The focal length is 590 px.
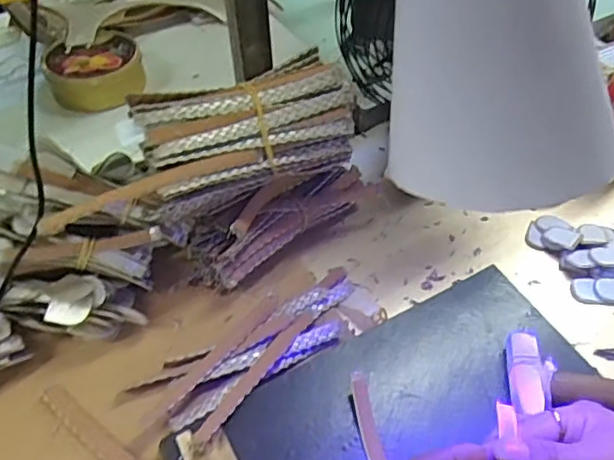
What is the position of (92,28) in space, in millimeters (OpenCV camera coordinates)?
(-230, -218, 642)

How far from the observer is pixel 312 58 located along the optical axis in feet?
1.712

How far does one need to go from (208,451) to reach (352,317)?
0.158 metres

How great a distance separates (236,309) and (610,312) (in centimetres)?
33.0

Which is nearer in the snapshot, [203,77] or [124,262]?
[124,262]

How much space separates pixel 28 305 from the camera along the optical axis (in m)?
0.494

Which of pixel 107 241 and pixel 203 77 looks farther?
pixel 203 77

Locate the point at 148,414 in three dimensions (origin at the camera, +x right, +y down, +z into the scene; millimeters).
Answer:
(-114, 134, 453)

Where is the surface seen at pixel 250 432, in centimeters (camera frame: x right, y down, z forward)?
(-3.8, 14.0, 42.5)

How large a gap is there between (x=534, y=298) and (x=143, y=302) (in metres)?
0.340

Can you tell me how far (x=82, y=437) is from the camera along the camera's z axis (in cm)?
45.0

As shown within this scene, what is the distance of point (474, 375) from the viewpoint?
0.453 m

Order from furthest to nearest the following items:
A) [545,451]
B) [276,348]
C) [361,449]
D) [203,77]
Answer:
[203,77] > [276,348] > [361,449] > [545,451]

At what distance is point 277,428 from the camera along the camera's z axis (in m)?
0.427

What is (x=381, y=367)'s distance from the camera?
459 mm

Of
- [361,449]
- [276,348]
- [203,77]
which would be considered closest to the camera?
[361,449]

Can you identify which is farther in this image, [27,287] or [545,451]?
[27,287]

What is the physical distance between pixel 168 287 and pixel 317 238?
14.4 centimetres

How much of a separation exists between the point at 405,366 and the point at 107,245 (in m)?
0.265

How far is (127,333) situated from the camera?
0.509 m

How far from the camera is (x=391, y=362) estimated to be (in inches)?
18.16

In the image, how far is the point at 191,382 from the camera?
465 mm

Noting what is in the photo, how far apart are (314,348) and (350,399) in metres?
0.061
